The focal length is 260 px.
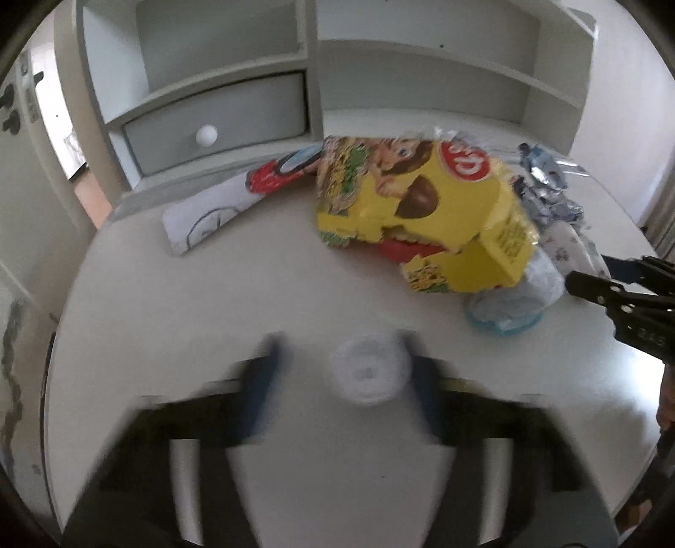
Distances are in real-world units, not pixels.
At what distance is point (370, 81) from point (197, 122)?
27.5 centimetres

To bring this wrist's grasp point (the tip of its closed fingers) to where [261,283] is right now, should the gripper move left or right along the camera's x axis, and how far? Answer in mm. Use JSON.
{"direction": "left", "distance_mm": 47}

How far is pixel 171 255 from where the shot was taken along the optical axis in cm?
16.9

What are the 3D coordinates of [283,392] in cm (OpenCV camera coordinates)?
(-2.6, 5.5, 11.2)

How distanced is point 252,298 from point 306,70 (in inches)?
9.18

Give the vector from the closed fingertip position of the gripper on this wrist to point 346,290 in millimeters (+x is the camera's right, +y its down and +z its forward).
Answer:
(4, -27, 18)

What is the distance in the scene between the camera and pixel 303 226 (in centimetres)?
18.2

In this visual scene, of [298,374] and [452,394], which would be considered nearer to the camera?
[452,394]

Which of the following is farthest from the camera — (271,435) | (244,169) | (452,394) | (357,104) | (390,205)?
(357,104)

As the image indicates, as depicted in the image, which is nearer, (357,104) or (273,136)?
(273,136)

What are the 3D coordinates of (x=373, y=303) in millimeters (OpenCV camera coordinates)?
(19, 15, 143)

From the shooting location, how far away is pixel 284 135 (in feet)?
0.90

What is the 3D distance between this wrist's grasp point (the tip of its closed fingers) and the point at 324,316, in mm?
17

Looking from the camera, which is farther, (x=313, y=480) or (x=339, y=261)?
(x=339, y=261)

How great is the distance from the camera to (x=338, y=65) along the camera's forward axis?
30.0cm

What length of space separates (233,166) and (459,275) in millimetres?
244

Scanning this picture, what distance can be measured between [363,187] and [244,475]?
160 millimetres

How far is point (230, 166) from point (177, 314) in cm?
17.7

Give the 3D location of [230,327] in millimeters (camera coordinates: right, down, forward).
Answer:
(-60, 28, 134)

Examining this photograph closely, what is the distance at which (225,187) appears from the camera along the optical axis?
0.17m

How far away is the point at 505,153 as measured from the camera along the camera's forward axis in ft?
0.92

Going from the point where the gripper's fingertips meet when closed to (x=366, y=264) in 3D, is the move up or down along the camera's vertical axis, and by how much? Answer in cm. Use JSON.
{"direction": "up", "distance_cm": 4.3}

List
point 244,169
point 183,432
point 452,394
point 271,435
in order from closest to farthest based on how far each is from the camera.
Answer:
1. point 183,432
2. point 452,394
3. point 271,435
4. point 244,169

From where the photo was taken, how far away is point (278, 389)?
113 millimetres

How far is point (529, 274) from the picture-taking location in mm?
107

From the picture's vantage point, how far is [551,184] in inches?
5.69

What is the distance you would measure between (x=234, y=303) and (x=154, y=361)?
0.06m
